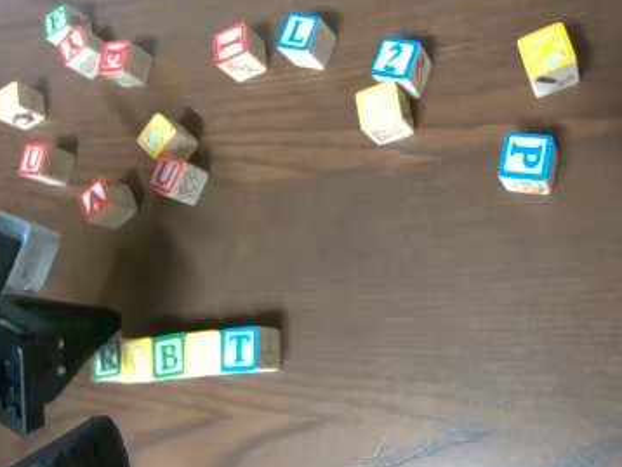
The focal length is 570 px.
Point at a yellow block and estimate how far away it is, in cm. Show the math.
Position in the image: (544, 47)
Edges: (524, 58), (569, 41)
Span in pixels = √((569 − 524)² + (58 − 41)²) = 48 px
Real span ≈ 2.9 cm
Depth = focal length × real span / span in pixels = 570 × 2.9 / 48 = 34.4 cm
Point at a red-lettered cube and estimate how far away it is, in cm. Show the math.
Position in the image: (238, 44)
Edges: (228, 28), (250, 77)
Span in pixels = √((250 − 228)² + (77 − 28)²) = 54 px
Real span ≈ 4.1 cm
Depth = focal length × real span / span in pixels = 570 × 4.1 / 54 = 43.3 cm
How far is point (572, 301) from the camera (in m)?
0.345
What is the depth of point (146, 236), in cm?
47.7
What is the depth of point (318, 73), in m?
0.450
